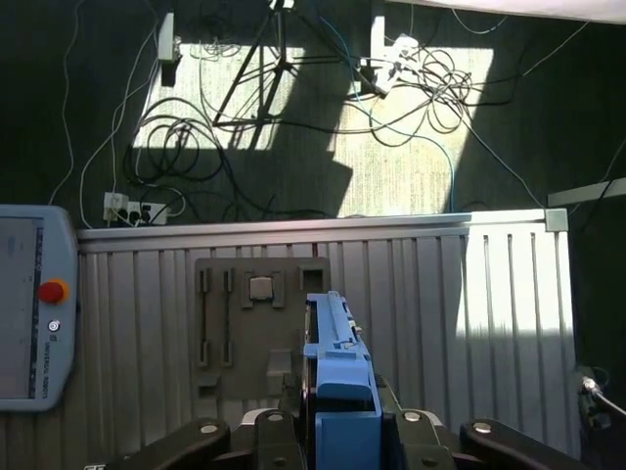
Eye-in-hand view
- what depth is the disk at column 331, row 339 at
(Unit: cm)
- 15.1 cm
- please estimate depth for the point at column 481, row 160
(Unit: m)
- 1.523 m
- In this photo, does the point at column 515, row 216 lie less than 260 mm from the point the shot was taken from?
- no
